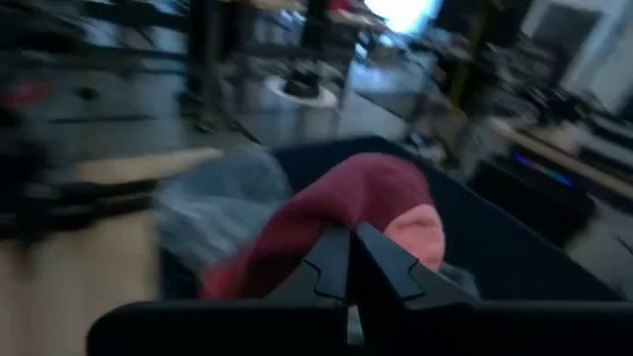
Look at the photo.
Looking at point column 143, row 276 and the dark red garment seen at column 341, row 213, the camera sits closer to the dark red garment seen at column 341, row 213.
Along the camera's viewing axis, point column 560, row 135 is 2.2 meters out.
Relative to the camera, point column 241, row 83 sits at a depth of 2.6 meters.
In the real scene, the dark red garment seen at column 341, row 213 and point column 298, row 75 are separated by 1.9 meters, point to point.
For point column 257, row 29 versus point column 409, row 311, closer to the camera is point column 409, row 311.
